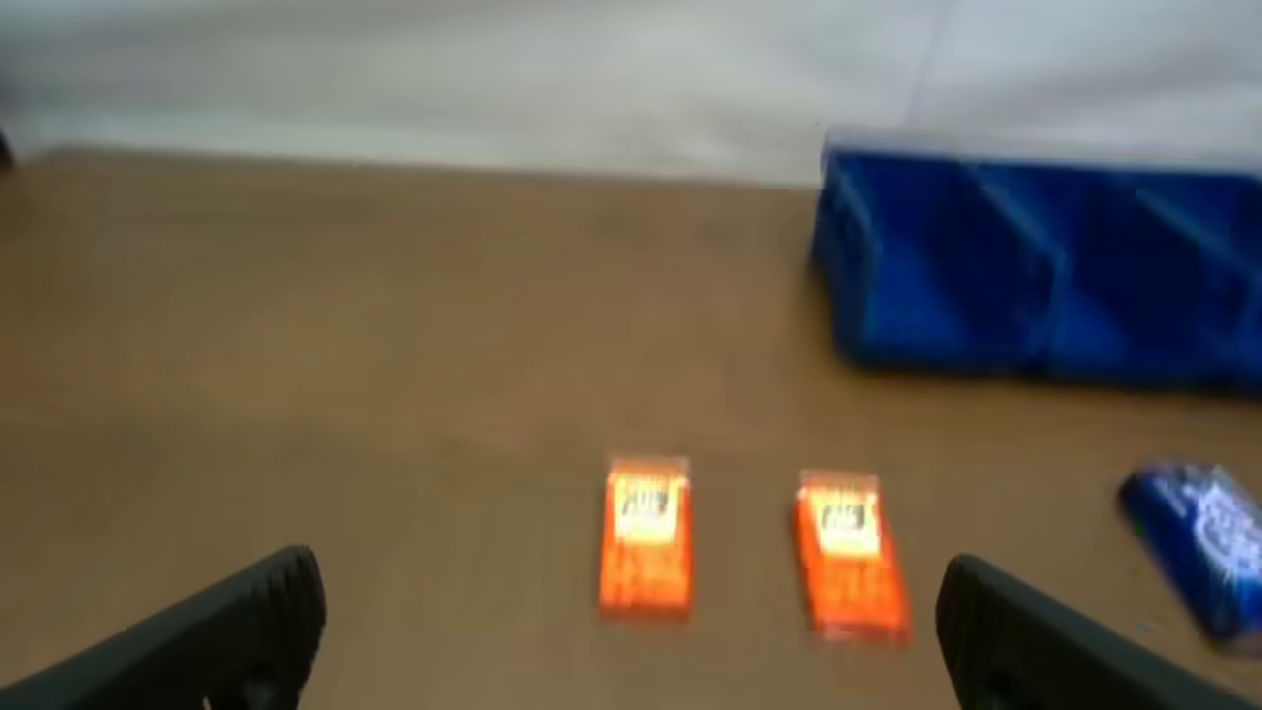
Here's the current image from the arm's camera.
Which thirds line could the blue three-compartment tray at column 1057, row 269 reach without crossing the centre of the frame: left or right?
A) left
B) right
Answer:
B)
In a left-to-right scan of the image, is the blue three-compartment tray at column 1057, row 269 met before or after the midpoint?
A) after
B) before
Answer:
A)
